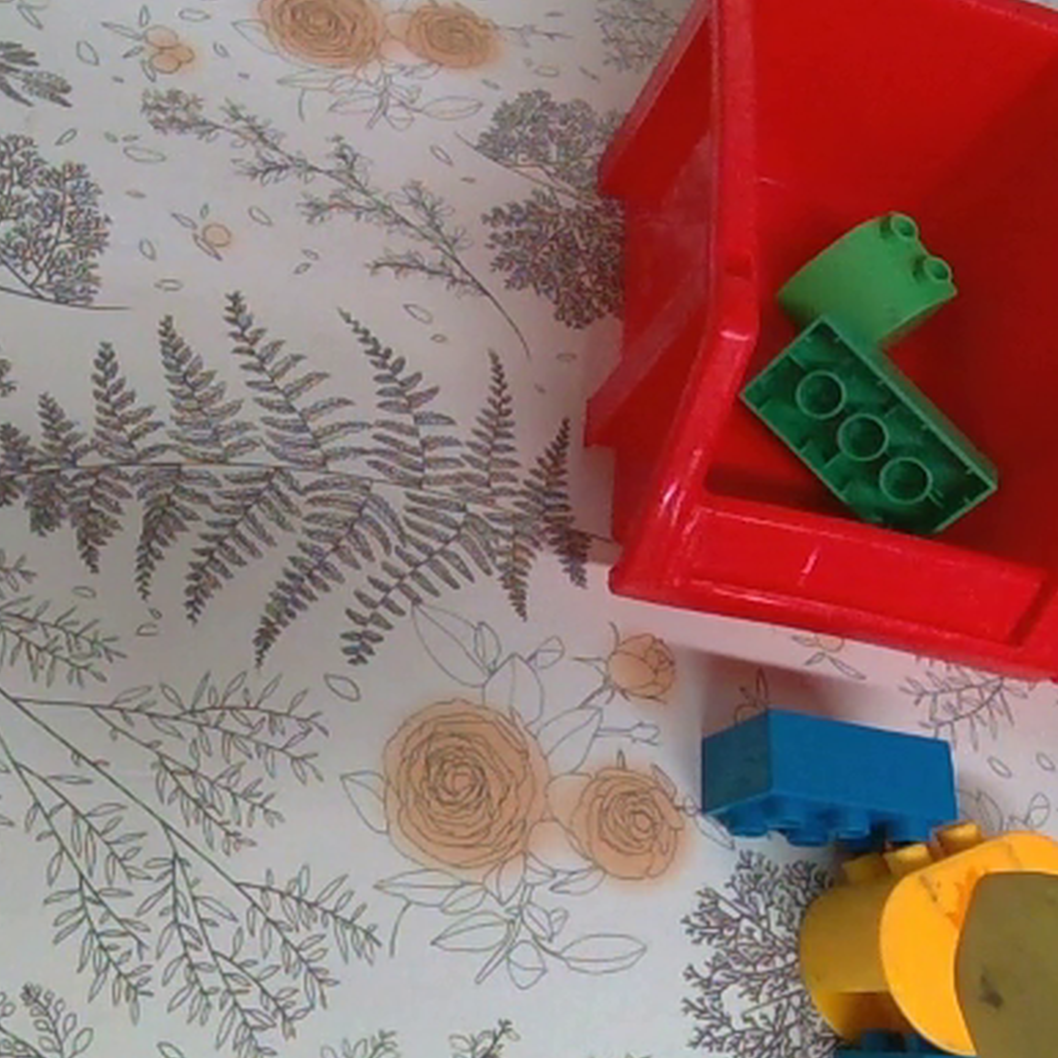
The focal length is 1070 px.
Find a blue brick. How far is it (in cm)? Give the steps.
Position in the image: (831, 782)
Edges: (702, 763), (956, 804)
Size in the image = √((956 - 702)² + (804 - 763)²) = 257 px
True size ≈ 5.7 cm
Depth = focal length · true size / size in the image = 1070 · 5.7 / 257 = 23.7 cm
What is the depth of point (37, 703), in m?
0.233
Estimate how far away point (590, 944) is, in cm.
24.1
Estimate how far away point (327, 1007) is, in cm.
22.3
